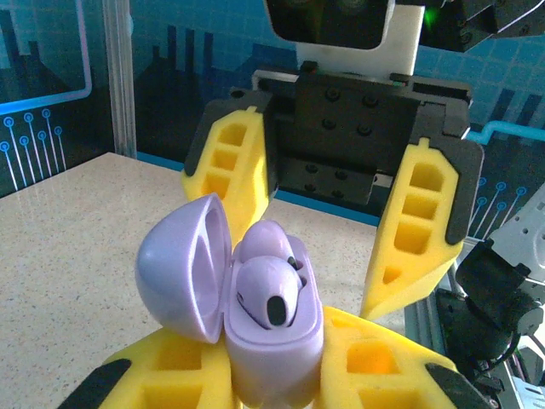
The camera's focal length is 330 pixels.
Along the camera's viewing axis, the earbud at 269,285 is 2.4 inches out.
The real width of the earbud at 269,285 is roughly 0.5 inches.
The lavender charging case at 188,266 sits 2.3 inches from the camera.
